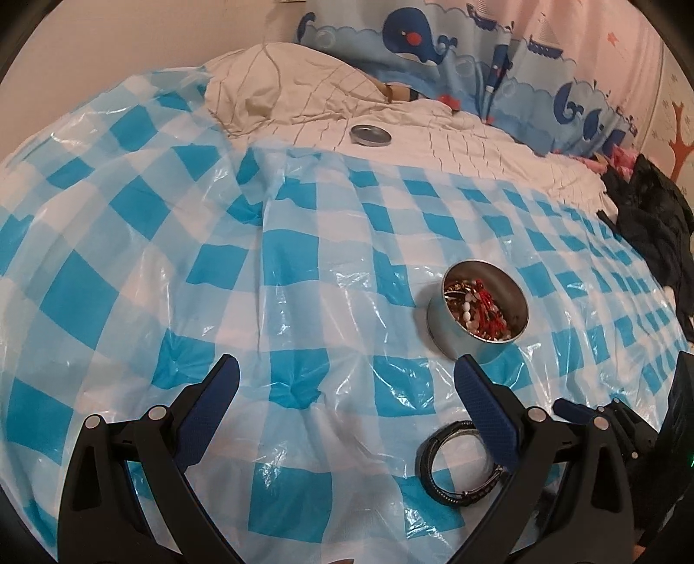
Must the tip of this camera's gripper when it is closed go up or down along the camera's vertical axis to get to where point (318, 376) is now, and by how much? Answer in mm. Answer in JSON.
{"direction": "down", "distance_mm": 40}

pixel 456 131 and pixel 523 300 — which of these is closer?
pixel 523 300

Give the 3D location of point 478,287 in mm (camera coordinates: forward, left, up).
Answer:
(262, -143, -6)

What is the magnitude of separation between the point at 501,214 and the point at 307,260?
36.1cm

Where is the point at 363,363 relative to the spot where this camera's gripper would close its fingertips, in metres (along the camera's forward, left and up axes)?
(0.082, -0.016, -0.032)

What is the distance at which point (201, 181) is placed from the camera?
0.273 metres

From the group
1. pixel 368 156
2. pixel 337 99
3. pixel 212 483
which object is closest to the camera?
pixel 212 483

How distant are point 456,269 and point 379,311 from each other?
0.095 meters

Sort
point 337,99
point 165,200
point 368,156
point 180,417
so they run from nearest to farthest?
point 180,417 < point 165,200 < point 368,156 < point 337,99

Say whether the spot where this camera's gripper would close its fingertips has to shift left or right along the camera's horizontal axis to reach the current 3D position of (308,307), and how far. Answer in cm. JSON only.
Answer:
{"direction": "left", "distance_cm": 2.9}

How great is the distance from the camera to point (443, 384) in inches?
8.71

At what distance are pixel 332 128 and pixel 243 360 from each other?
1.979ft

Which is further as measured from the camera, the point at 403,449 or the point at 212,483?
the point at 403,449

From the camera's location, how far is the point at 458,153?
605 millimetres

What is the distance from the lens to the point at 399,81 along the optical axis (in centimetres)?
77.9

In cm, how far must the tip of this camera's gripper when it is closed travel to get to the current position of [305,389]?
9.4

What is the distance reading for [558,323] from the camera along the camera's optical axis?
0.253 metres

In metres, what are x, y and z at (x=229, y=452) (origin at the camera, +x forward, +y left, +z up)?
(0.145, 0.080, -0.118)

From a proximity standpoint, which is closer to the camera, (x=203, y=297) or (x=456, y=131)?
(x=203, y=297)

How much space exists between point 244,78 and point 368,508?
2.503 feet

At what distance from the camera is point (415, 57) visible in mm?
691

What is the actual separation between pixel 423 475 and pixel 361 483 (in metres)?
0.052

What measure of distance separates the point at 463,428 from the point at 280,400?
156mm

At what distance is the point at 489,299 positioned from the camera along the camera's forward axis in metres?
0.255

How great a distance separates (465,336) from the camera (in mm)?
210

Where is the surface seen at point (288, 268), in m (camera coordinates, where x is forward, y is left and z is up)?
(0.230, 0.049, 0.012)

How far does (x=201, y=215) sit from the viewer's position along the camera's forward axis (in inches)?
10.82
